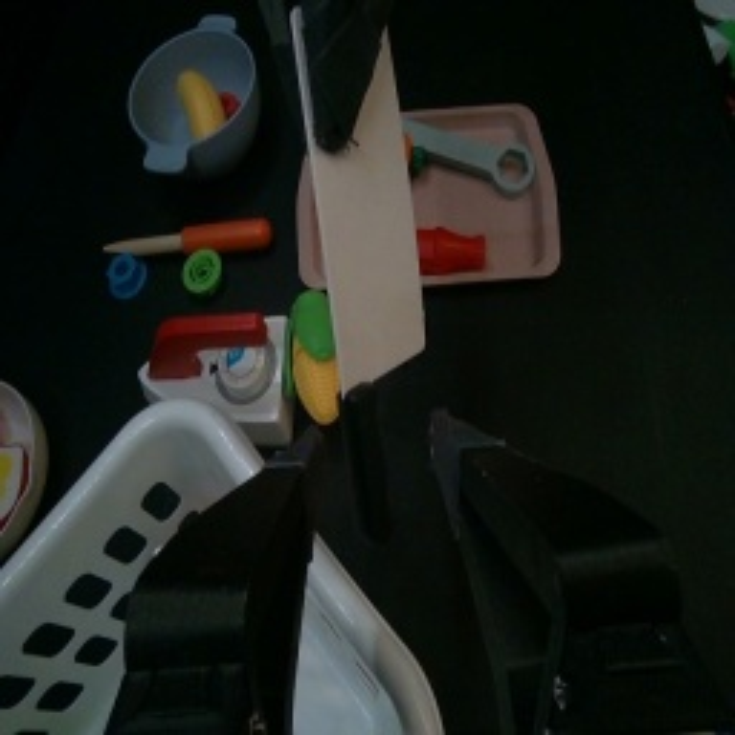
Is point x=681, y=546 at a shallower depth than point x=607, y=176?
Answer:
yes
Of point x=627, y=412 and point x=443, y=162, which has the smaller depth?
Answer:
point x=627, y=412
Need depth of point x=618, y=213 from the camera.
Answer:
400 mm
